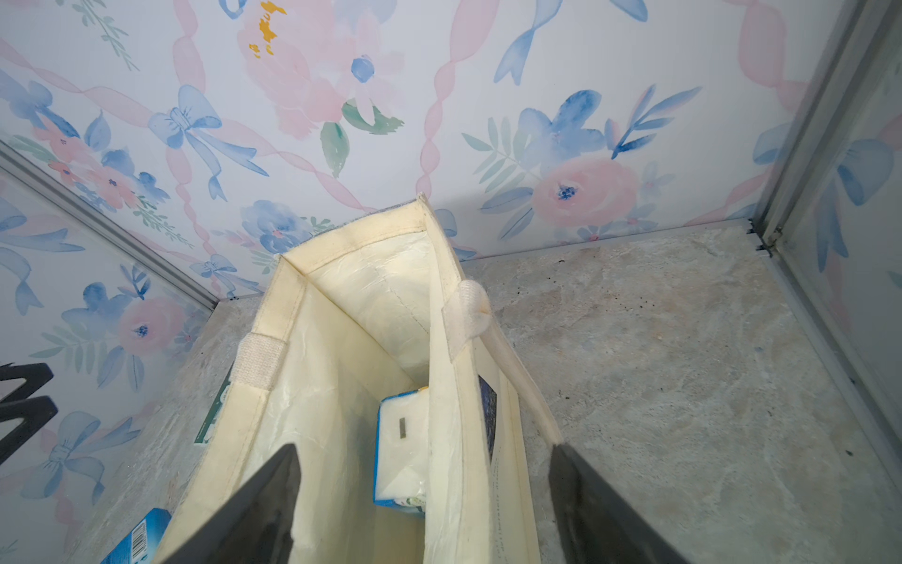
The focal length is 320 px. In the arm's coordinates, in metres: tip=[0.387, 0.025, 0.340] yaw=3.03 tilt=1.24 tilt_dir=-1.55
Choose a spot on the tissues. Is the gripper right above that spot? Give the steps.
Tissues: pixel (403, 440)
Where the gripper would land: (490, 509)
Offset right in the picture ≈ -0.110 m
Offset up in the picture ≈ 0.079 m
Picture right, in the arm's axes = (cos(yaw), sin(yaw)) = (cos(3.03), sin(3.03)) = (-0.994, 0.111)
Picture up, in the arm's axes = (-sin(yaw), cos(yaw)) = (-0.111, -0.994)
Move = offset right · picture right + offset up · picture up = -0.110 · (-0.994, 0.111) + 0.079 · (-0.111, -0.994) = (0.101, -0.091) m
Goal = tip + move = (0.387, 0.025) + (0.101, -0.091) = (0.488, -0.066) m
Length of the move = √(0.101² + (-0.091)²) = 0.136 m
Lined up (within 0.02 m)? 0.136 ≥ 0.02, so no
